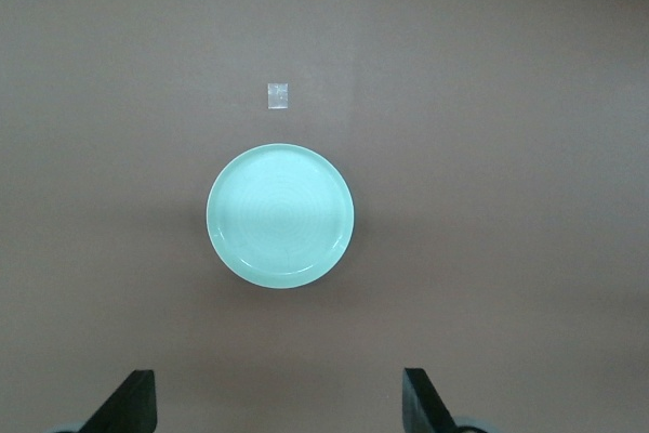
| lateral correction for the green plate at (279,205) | left |
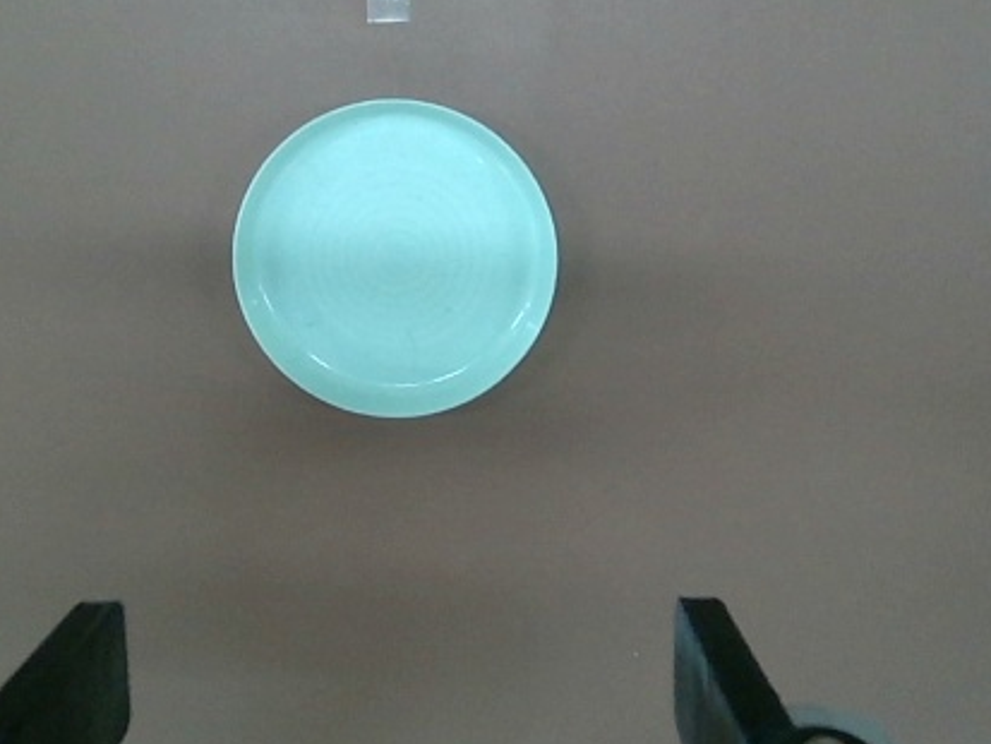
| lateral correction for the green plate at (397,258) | left |
